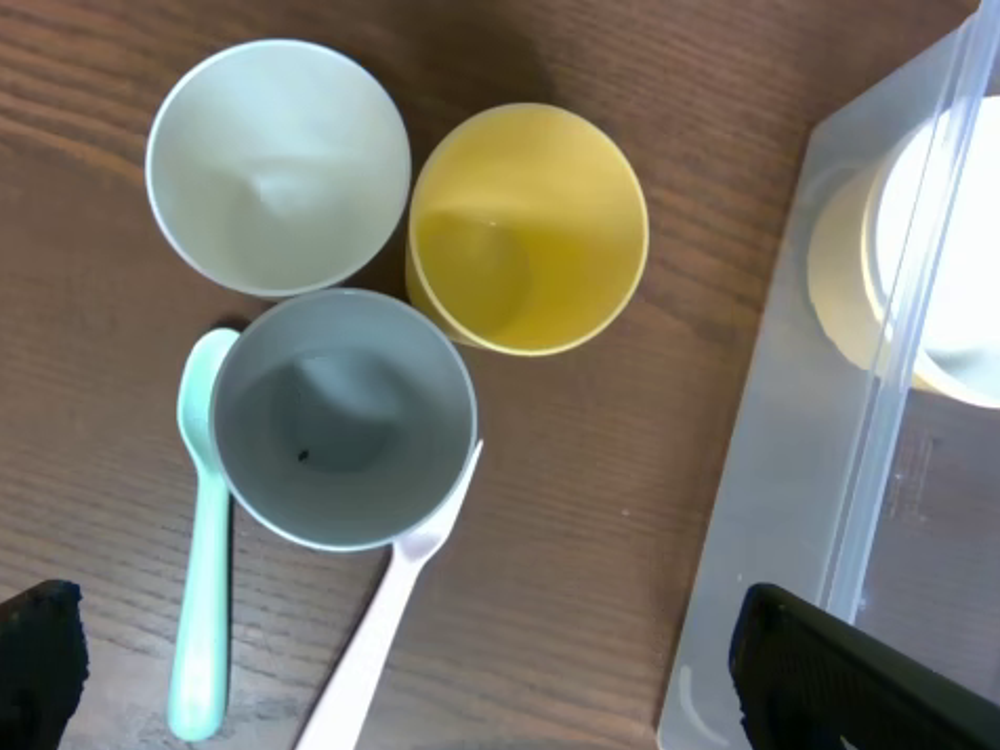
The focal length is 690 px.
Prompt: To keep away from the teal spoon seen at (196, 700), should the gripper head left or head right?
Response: Right.

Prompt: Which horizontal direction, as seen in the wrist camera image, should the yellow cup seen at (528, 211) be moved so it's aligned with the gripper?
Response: Left.

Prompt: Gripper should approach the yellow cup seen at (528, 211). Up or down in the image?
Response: Up.

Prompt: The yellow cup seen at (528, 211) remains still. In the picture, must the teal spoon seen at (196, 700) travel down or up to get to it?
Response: Up.

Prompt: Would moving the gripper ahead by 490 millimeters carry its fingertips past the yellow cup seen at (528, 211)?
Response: Yes.

